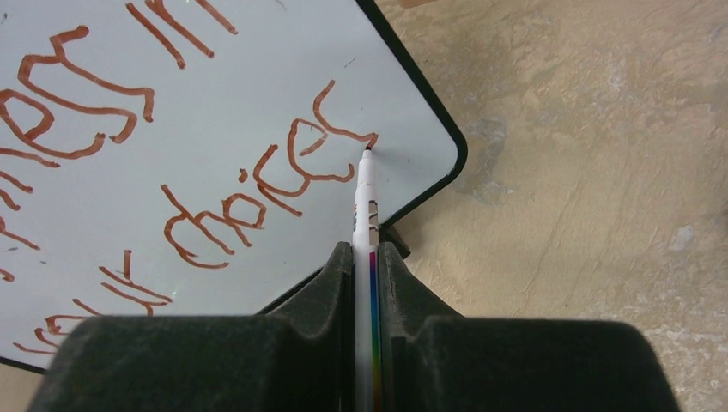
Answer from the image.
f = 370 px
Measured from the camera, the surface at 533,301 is 22.2 centimeters away.
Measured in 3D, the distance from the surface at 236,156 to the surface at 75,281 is 12.3 centimeters.
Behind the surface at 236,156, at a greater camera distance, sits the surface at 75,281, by 3.2 centimeters.
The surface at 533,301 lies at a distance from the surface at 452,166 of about 9.8 centimeters.
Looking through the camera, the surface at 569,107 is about 22.6 centimeters away.
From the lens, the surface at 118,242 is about 19.0 centimeters away.
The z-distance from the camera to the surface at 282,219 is 19.6 centimeters.
